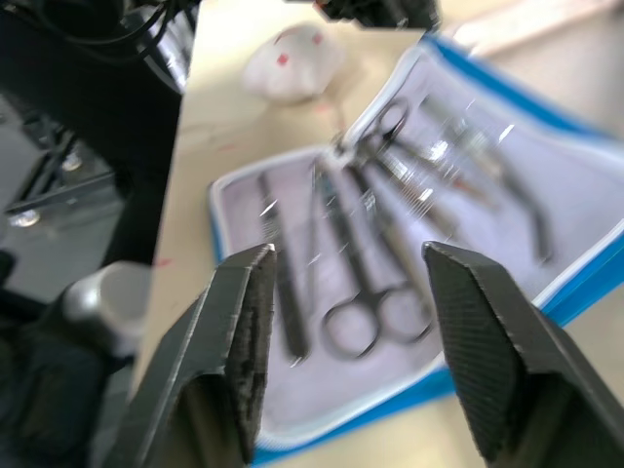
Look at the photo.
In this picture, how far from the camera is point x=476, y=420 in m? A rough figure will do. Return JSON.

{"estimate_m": 0.07}

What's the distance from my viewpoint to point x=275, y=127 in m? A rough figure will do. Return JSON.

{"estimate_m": 0.31}

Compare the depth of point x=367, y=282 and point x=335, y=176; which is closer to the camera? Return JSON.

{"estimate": "point x=367, y=282"}

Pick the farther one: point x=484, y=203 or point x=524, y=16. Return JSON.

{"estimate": "point x=524, y=16"}

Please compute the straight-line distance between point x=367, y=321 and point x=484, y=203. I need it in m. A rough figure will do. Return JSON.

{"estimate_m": 0.08}

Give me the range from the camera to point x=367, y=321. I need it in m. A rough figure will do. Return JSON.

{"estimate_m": 0.17}

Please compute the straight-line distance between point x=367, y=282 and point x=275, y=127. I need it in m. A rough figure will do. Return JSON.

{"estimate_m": 0.18}

